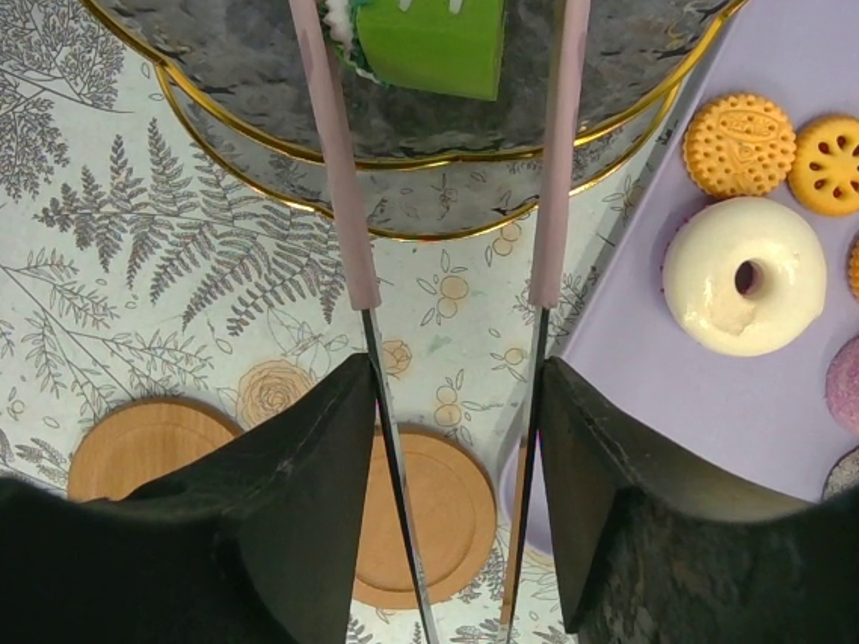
In the camera's image, would moving the white doughnut straight to the right head it toward the green cake? no
Turned upside down by a half turn, would the image show the lilac tray @ (846, 24) in its left half? yes
Should the photographer's focus distance for the white doughnut be set nearer or farther compared with that for the green cake? farther
If pixels are streamed from the bottom row upward, does the green cake arrive before the white doughnut? no
Suppose the image is mirrored across its vertical midline. Is the white doughnut then left or right of centre? left
Printing this photo line by line beginning at the top, would the green cake start printing later than the white doughnut? no
